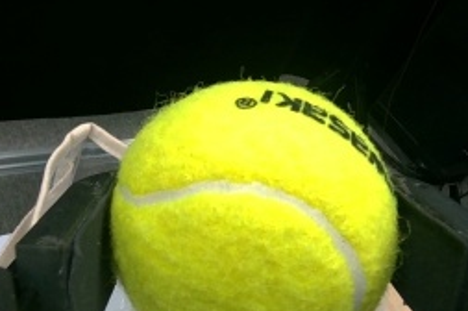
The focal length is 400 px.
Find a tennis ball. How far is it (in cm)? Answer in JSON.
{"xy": [252, 226], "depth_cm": 7.0}
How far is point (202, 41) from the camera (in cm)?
124.6
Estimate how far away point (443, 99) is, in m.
1.388
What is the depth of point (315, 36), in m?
1.422
